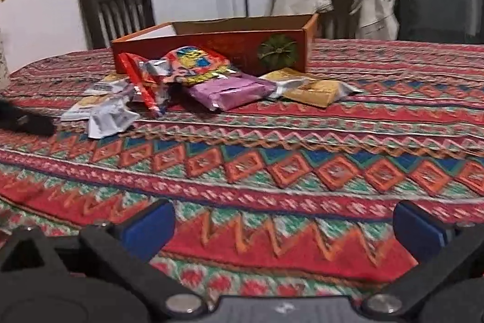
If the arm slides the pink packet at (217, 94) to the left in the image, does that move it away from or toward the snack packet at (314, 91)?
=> away from
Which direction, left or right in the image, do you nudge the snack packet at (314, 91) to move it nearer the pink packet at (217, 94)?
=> left
